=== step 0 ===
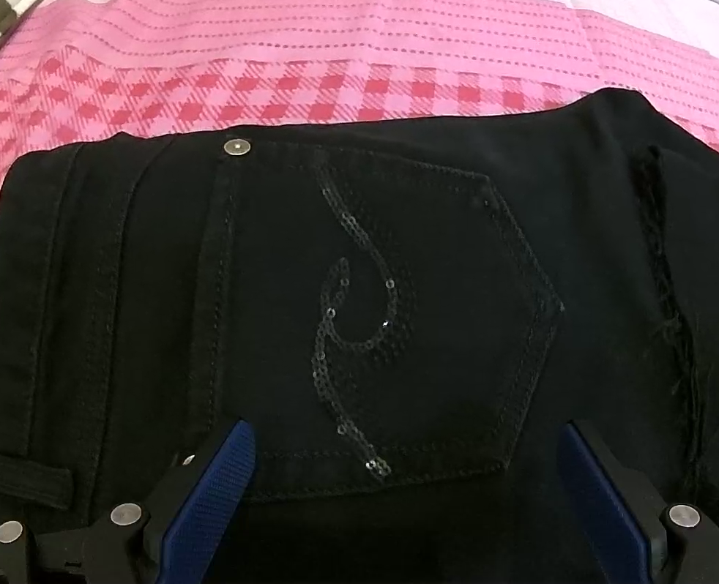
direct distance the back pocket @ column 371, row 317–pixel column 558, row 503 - 8.7 cm
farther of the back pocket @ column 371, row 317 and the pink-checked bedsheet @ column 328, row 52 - The pink-checked bedsheet
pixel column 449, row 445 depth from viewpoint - 13.1 cm
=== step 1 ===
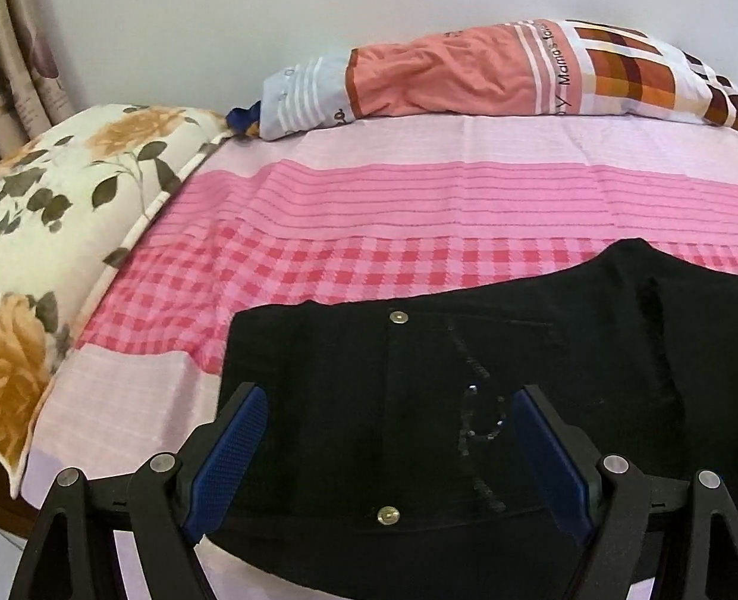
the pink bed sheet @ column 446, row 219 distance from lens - 32.5 cm
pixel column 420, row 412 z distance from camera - 18.3 cm
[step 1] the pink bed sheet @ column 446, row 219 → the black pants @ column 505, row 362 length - 17.0 cm
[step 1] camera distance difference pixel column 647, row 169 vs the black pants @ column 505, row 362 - 13.2 cm
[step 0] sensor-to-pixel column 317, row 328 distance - 14.0 cm
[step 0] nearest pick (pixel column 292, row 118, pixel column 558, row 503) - Pixel column 558, row 503
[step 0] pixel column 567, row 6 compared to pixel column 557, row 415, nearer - Pixel column 557, row 415
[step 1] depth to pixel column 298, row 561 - 14.4 cm
